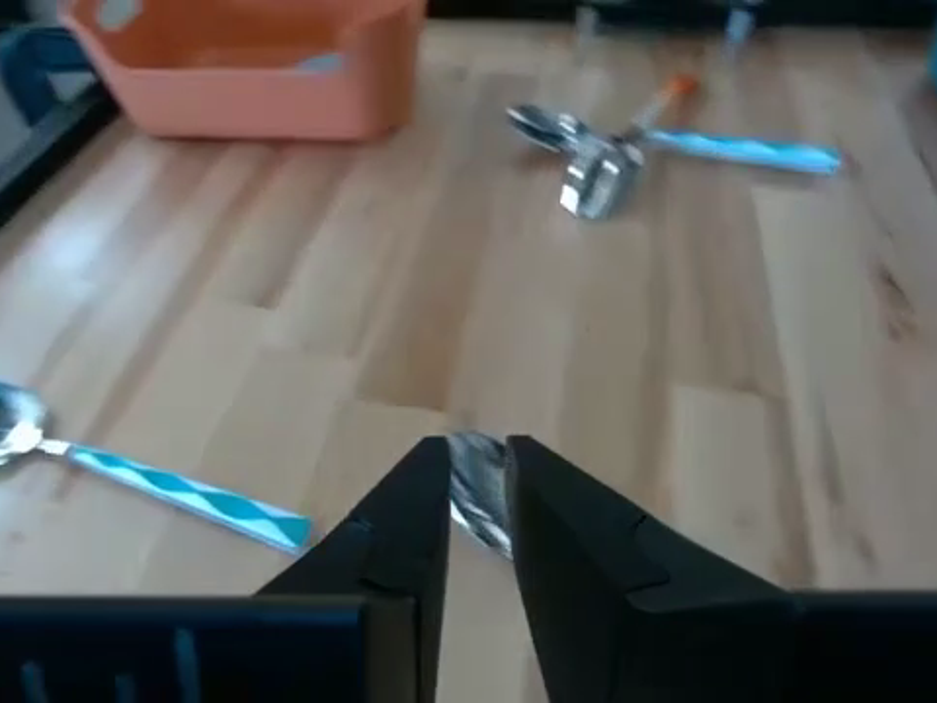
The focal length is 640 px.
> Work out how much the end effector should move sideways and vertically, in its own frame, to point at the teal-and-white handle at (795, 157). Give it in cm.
19 centimeters right, 4 centimeters up
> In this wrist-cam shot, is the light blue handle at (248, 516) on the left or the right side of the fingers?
left
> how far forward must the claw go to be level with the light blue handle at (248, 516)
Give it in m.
approx. 0.09 meters
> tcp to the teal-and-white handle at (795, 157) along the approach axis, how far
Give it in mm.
approx. 257 millimeters
